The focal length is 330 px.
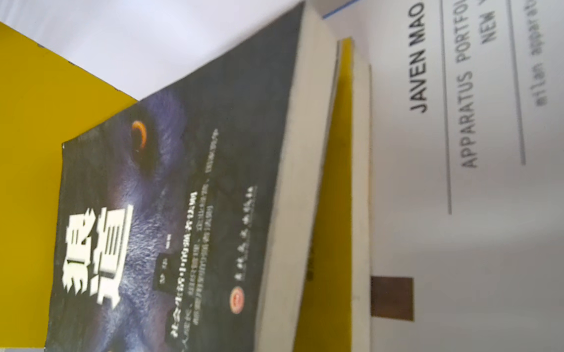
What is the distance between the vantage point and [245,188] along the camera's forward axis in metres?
0.090

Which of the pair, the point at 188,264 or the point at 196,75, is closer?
the point at 188,264

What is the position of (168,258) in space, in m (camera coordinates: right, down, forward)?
(-0.040, 0.027, 0.109)

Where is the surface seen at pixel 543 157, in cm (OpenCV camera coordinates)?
(6.7, -0.4, 10.1)

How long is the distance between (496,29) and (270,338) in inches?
4.36

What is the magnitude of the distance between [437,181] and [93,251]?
160 millimetres

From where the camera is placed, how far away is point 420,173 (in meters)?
0.118

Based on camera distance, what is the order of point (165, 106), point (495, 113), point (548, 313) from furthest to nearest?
1. point (165, 106)
2. point (495, 113)
3. point (548, 313)

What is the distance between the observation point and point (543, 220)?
3.77 inches

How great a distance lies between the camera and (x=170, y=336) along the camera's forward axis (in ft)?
0.321

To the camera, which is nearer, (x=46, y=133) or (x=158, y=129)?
(x=158, y=129)

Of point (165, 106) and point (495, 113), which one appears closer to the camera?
point (495, 113)

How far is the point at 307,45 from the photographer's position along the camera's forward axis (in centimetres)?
9.2

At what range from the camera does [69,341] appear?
0.542 feet

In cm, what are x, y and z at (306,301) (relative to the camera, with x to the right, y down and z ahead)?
(0.7, 4.0, 11.2)

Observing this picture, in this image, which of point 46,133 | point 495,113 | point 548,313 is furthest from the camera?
point 46,133

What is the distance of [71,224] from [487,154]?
0.714 feet

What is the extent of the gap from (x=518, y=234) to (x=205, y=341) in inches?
3.43

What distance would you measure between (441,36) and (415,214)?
0.059m

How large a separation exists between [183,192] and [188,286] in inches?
1.20

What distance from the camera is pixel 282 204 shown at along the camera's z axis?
0.083 metres

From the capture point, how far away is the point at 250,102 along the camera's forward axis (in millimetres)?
98

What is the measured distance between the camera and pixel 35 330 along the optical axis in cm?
19.5
